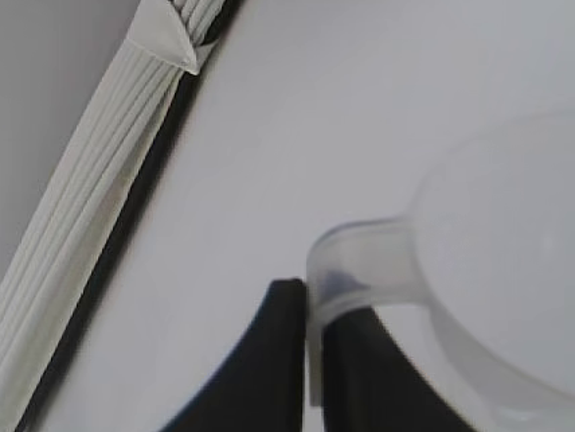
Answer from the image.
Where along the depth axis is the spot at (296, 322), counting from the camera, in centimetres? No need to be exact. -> 10 centimetres.
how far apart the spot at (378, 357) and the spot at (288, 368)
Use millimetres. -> 12 millimetres.
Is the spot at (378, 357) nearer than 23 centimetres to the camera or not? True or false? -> True.
